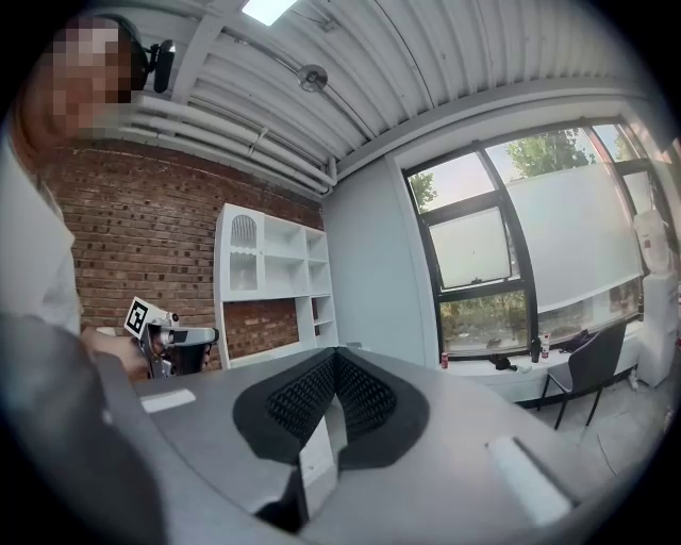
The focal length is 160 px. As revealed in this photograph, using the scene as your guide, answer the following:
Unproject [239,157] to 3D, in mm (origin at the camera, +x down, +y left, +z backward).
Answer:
(-1090, 957, -1208)

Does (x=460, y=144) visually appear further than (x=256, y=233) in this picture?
Yes

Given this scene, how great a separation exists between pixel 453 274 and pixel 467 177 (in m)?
1.076

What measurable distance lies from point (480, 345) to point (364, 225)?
70.42 inches

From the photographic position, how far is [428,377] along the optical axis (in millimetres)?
65

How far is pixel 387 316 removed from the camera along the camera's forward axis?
1.540m

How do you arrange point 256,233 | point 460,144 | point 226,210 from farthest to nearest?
point 460,144 → point 256,233 → point 226,210

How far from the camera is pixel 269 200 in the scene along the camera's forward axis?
5.170 ft

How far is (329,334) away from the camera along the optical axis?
1588 mm

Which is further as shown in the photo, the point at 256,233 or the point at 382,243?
the point at 382,243

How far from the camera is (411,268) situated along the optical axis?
141.8 cm

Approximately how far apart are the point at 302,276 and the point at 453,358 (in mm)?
1727

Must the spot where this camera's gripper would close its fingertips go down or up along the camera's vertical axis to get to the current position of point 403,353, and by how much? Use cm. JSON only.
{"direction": "down", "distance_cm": 75.9}

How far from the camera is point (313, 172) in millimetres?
1540

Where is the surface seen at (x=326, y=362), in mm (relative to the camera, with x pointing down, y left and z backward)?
(61, 9, -99)

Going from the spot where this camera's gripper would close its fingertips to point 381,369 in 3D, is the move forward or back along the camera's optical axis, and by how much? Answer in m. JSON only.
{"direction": "back", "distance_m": 0.026}

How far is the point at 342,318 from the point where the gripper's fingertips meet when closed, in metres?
1.882

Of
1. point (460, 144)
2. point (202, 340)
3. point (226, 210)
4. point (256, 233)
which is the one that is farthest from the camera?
point (460, 144)

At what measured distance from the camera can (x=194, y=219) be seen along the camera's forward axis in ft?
3.238

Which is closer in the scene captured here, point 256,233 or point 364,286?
point 256,233

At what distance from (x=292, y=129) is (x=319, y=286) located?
1726 mm

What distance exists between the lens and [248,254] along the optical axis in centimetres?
102.8

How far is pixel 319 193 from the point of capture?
195.5cm

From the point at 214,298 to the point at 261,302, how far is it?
401mm

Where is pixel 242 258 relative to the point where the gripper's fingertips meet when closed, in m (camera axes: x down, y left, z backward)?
(-0.141, 0.682, -0.927)

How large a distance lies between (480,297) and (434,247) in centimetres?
69.0

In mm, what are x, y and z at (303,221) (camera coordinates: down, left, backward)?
(-598, 443, -1907)
